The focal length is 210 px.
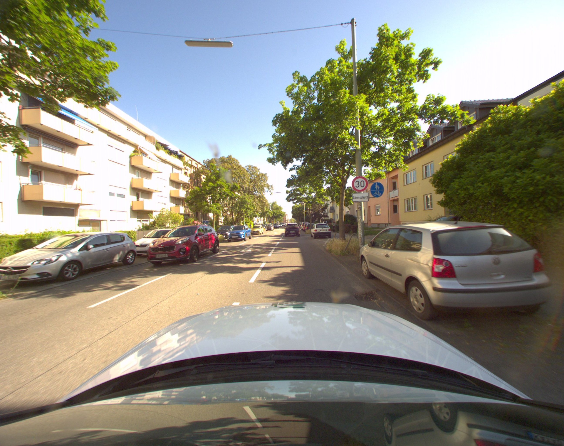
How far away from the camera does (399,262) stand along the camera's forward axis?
12.5ft

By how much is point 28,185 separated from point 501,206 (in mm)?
26497

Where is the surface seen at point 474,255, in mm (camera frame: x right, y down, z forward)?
(2607, 461, 2926)

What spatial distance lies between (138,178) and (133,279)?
26.4 metres

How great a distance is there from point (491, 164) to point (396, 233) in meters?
4.18

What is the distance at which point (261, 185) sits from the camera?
46791 mm

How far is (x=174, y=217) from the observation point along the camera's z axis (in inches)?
943

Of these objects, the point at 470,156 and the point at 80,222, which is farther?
the point at 80,222

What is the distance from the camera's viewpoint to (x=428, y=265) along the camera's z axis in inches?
122

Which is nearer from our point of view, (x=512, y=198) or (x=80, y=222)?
(x=512, y=198)

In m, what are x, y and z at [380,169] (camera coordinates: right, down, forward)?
(5.17, -2.84, 11.56)

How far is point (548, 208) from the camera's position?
509 centimetres

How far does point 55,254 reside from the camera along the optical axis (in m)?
6.57

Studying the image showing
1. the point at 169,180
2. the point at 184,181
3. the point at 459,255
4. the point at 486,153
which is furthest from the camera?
the point at 184,181

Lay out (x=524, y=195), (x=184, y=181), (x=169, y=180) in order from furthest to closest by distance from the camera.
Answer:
(x=184, y=181) → (x=169, y=180) → (x=524, y=195)

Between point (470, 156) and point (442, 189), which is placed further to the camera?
point (442, 189)

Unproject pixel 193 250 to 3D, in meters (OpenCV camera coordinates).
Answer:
(-3.98, 1.24, 9.11)

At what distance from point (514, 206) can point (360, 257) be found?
4.18m

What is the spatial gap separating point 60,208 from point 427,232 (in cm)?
2572

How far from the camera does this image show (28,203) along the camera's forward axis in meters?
15.6

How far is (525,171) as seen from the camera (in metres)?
5.02

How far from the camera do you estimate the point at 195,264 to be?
821 cm

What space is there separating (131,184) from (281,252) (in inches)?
957
